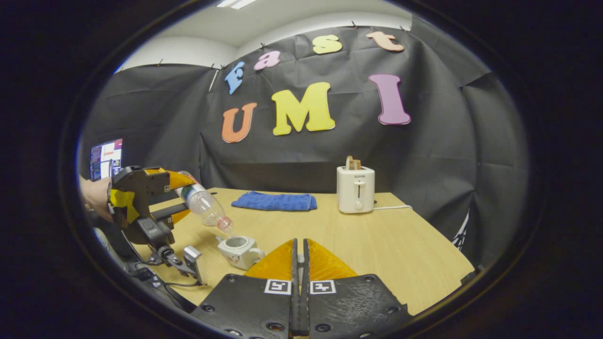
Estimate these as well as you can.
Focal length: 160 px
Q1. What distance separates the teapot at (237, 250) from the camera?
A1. 0.200 m.

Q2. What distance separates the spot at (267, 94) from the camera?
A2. 0.811 m.

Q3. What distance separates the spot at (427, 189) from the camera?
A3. 0.521 m.

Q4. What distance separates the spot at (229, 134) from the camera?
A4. 0.930 m.

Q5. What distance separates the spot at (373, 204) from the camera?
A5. 0.466 m.

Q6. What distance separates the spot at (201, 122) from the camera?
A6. 1.047 m.

